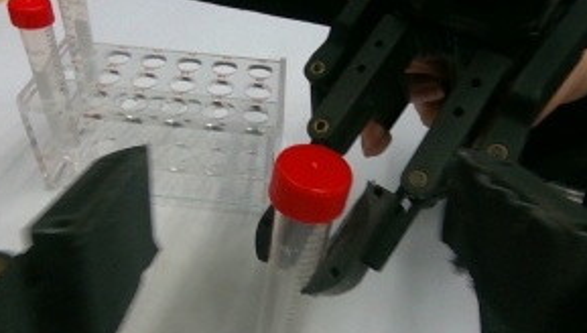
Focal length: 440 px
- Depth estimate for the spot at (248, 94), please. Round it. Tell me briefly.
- It's 0.28 meters away.
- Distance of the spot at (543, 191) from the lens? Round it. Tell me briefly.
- 0.08 meters or so.
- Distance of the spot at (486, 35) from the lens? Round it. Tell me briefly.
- That's 0.14 meters.
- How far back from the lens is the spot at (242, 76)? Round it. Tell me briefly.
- The depth is 0.29 meters.
